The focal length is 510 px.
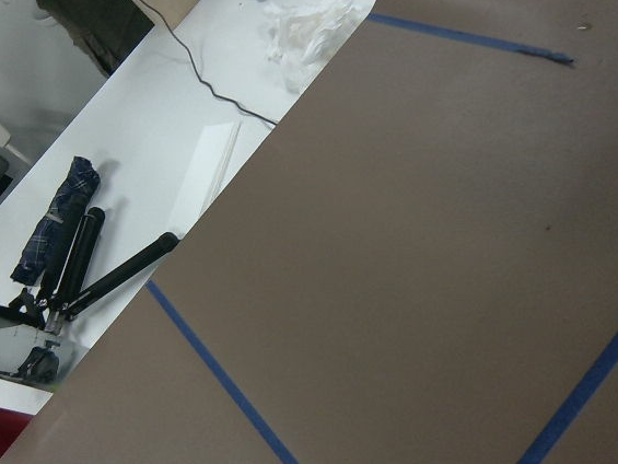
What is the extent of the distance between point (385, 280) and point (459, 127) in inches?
6.09

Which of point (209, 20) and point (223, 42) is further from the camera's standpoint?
point (209, 20)

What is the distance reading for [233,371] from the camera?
455mm

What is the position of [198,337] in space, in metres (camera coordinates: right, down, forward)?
(-0.108, 0.103, 0.494)

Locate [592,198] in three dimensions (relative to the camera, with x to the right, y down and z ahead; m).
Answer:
(0.204, -0.024, 0.370)

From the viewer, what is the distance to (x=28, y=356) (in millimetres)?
596

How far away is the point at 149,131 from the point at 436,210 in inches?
25.79

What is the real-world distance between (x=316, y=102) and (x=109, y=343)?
35.0 centimetres

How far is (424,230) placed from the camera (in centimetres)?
42.6

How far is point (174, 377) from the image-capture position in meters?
0.485

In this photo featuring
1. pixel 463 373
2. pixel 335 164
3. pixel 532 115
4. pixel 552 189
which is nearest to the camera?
pixel 463 373

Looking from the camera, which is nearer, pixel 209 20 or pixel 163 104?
pixel 163 104

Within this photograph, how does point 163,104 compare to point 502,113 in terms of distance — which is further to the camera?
point 163,104

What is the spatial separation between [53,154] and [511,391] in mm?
1048

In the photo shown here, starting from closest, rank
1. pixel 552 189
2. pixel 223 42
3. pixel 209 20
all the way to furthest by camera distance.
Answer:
pixel 552 189
pixel 223 42
pixel 209 20

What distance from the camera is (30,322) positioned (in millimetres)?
622

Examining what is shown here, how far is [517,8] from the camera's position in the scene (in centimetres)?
48.9

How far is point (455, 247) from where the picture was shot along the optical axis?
405 mm

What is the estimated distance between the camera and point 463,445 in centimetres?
33.6

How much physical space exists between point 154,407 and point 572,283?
1.234 ft

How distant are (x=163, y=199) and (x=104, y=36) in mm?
747

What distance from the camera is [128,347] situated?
0.535 metres

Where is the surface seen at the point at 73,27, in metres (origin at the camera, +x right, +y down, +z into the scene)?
(-0.604, -0.524, 1.303)
